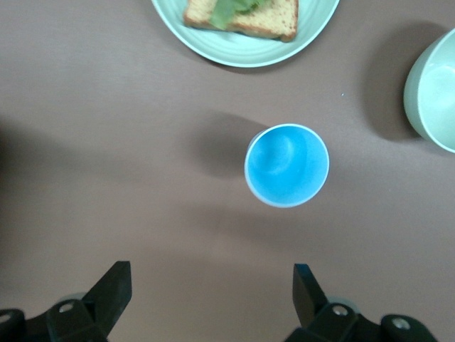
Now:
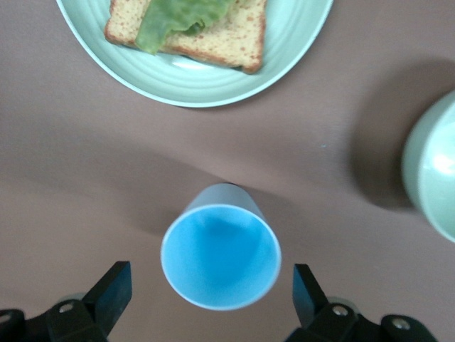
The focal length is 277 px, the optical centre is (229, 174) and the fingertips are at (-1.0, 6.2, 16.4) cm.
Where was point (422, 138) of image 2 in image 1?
[417, 77]
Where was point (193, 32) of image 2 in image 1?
[248, 12]
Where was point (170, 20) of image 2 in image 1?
[235, 3]
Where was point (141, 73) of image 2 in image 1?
[207, 47]
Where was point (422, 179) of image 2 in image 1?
[421, 106]
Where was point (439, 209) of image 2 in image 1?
[438, 131]
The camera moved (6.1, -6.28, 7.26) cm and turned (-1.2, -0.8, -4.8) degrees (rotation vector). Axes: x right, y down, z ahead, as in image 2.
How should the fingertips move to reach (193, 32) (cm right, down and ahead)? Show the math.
In image 1: (248, 12)
Lens distortion: small
With the camera's turn undone = (248, 12) rotated by (1.2, 0.8, 4.8) degrees = (266, 6)
Disparity in x = 266 - 193 = 73 px
Pixels from centre = 266 - 229 = 37 px
Depth = (focal length · move right - pixels from centre · move ahead) / disparity = (277 · 6.1 - 37 · 7.26) / 73 = (1689.7 - 268.62) / 73 = 1421.08 / 73 = 19.5 cm
Right of the camera = (x - centre x) · depth / focal length = (193 - 229) · 19.5 / 277 = -2.5 cm
Down from the camera = (y - centre y) · depth / focal length = (32 - 174) · 19.5 / 277 = -10.0 cm
Offset = (right, down, depth) - fingertips = (-2.5, -10.0, 19.5) - (-1.0, 6.2, 16.4) = (-1.5, -16.2, 3.1) cm
Between the fingers? no
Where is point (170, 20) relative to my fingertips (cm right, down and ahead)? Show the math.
In image 1: (235, 3)
Lens distortion: small
With the camera's turn undone = (235, 3) rotated by (1.2, 0.8, 4.8) degrees = (254, -4)
Disparity in x = 254 - 170 = 84 px
Pixels from centre = 254 - 229 = 25 px
Depth = (focal length · move right - pixels from centre · move ahead) / disparity = (277 · 6.1 - 25 · 7.26) / 84 = (1689.7 - 181.5) / 84 = 1508.2 / 84 = 18.0 cm
Right of the camera = (x - centre x) · depth / focal length = (170 - 229) · 18.0 / 277 = -3.8 cm
Down from the camera = (y - centre y) · depth / focal length = (20 - 174) · 18.0 / 277 = -10.0 cm
Offset = (right, down, depth) - fingertips = (-3.8, -10.0, 18.0) - (-1.0, 6.2, 16.4) = (-2.8, -16.2, 1.6) cm
Between the fingers? no
